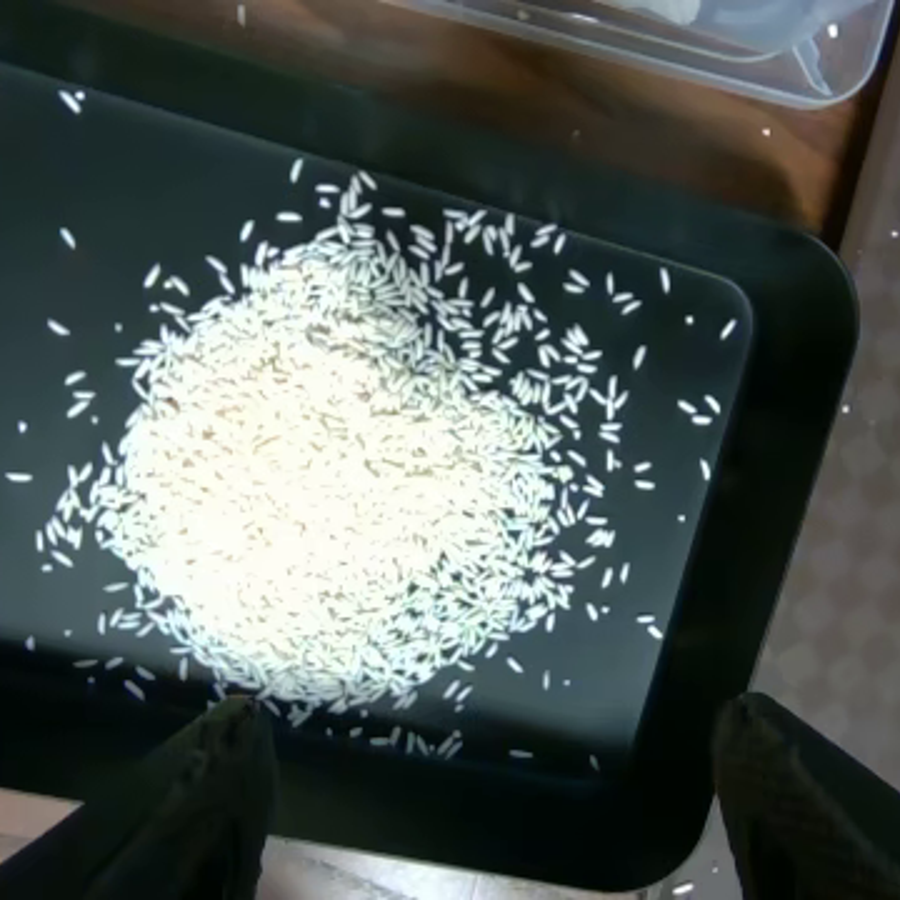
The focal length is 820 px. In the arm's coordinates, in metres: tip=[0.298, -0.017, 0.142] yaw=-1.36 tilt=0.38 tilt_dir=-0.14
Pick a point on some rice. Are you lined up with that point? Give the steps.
Rice: at (348, 476)
Spot straight below the gripper: (416, 515)
Gap right in the picture: about -0.020 m
Gap up in the picture: about 0.011 m
Picture right, in the arm's axes = (cos(yaw), sin(yaw)) = (cos(-1.36), sin(-1.36)) = (0.209, -0.978)
Picture up, in the arm's axes = (-sin(yaw), cos(yaw)) = (0.978, 0.209)
Move = gap right * picture right + gap up * picture up = -0.020 * (0.209, -0.978) + 0.011 * (0.978, 0.209) = (0.007, 0.022) m
Goal = tip + move = (0.298, -0.017) + (0.007, 0.022) = (0.305, 0.005) m
Length of the move = sqrt(0.007^2 + 0.022^2) = 0.023 m
Lined up (within 0.02 m)? 0.023 >= 0.02, so no
